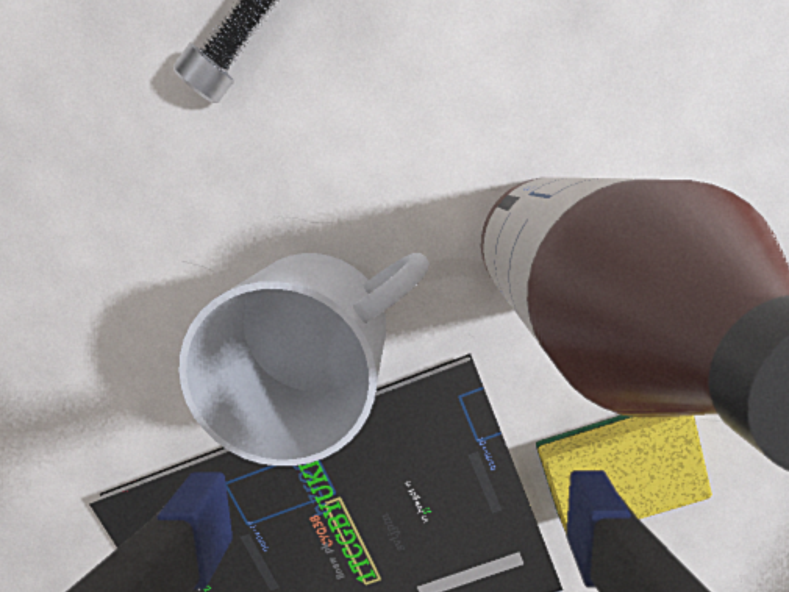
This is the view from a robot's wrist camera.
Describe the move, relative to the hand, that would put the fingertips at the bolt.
8cm left; 15cm up; 17cm forward
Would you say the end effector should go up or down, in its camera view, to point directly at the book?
down
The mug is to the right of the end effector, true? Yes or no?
no
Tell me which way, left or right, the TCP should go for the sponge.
right
